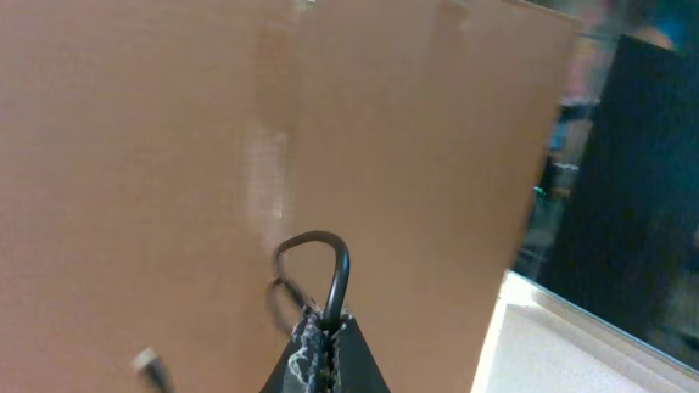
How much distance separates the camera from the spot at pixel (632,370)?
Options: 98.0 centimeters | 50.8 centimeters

50.8 centimeters

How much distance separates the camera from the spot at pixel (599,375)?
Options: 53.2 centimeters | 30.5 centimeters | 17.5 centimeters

53.2 centimeters

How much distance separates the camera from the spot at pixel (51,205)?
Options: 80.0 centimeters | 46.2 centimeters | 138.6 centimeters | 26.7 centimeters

26.7 centimeters

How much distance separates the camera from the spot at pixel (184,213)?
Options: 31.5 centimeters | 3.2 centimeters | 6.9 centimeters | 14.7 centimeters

31.5 centimeters

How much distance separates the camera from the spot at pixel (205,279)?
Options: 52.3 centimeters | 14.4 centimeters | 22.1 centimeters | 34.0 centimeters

34.0 centimeters

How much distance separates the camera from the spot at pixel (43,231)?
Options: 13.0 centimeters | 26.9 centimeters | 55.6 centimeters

26.9 centimeters

